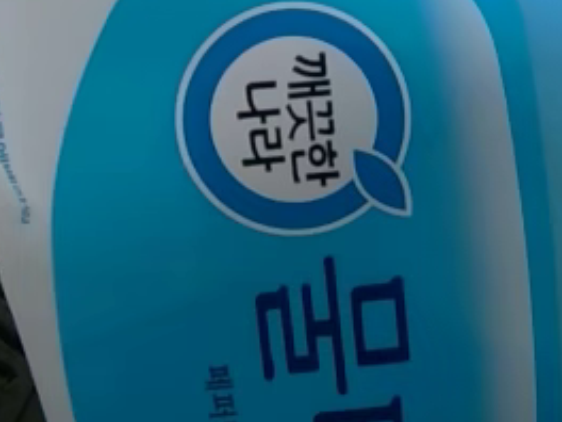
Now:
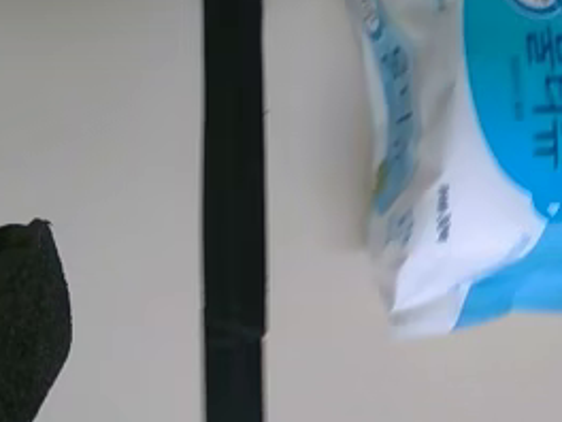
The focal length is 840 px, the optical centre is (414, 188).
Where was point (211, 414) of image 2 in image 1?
hidden
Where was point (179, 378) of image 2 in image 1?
hidden
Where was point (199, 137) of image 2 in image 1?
out of view
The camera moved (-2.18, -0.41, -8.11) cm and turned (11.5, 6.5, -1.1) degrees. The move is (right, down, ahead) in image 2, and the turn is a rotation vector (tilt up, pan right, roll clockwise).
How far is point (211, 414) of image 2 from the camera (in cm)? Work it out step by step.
In image 1: hidden, so can't triangulate
Depth by eye ≈ 25.6 cm
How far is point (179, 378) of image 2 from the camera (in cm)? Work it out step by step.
In image 1: hidden, so can't triangulate
Depth by eye ≈ 25.4 cm
